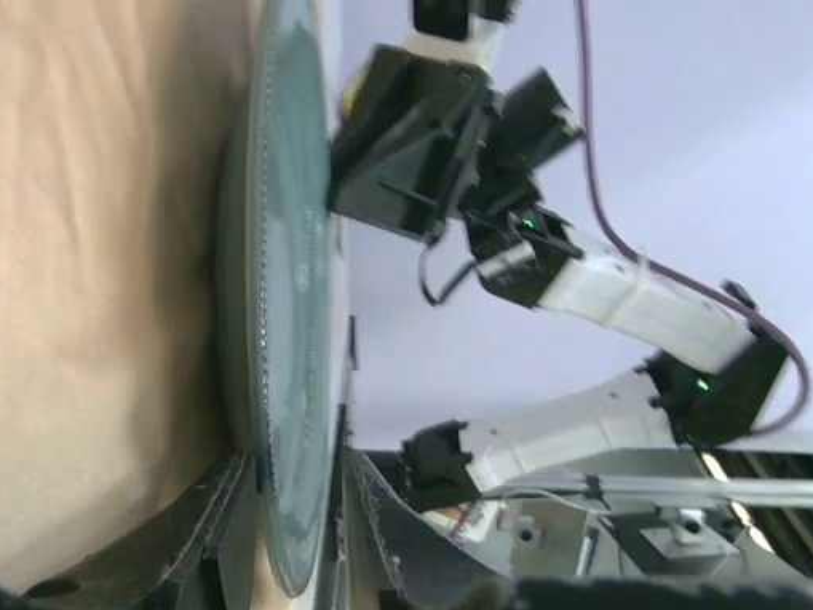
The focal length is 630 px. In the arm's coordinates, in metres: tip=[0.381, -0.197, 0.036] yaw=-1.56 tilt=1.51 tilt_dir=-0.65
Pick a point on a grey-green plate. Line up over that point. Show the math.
Grey-green plate: at (259, 344)
Where the gripper would land: (191, 455)
Offset right in the picture ≈ -0.014 m, after correcting for the viewing angle (in raw pixels, the point is right of the landing spot)
Offset up in the picture ≈ 0.026 m
Picture right, in the arm's axes = (cos(yaw), sin(yaw)) = (cos(-1.56), sin(-1.56)) = (0.011, -1.000)
Picture up, in the arm's axes = (-sin(yaw), cos(yaw)) = (1.000, 0.011)
Move = offset right × picture right + offset up × picture up = -0.014 × (0.011, -1.000) + 0.026 × (1.000, 0.011) = (0.026, 0.014) m
New position = tip + move = (0.381, -0.197) + (0.026, 0.014) = (0.407, -0.183) m
Length of the move = √(0.026² + 0.014²) = 0.030 m
Lined up before moving (within 0.02 m)? 0.030 ≥ 0.02, so no
